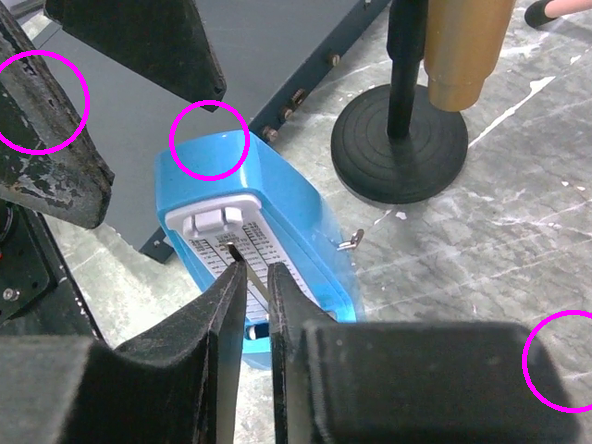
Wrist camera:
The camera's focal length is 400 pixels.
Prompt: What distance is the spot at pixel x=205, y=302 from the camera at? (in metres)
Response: 0.101 m.

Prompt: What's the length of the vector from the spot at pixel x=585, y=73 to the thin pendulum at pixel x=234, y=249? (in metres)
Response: 0.349 m or so.

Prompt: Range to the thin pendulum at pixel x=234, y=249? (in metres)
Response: It's roughly 0.151 m from the lens.

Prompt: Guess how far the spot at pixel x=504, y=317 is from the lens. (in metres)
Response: I'd estimate 0.285 m.

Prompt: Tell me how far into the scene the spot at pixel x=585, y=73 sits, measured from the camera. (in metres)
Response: Roughly 0.340 m.

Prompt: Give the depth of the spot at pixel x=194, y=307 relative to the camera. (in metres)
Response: Looks like 0.098 m.

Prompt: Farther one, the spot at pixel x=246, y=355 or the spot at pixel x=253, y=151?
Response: It's the spot at pixel x=246, y=355.

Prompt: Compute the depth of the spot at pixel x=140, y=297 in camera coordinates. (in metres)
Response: Approximately 0.336 m.

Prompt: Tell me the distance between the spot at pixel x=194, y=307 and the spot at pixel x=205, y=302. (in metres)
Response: That's roughly 0.004 m.

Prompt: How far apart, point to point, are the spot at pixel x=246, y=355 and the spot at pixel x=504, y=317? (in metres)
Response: Roughly 0.179 m in a straight line.

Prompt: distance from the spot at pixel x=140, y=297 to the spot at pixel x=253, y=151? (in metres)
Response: They're about 0.247 m apart.

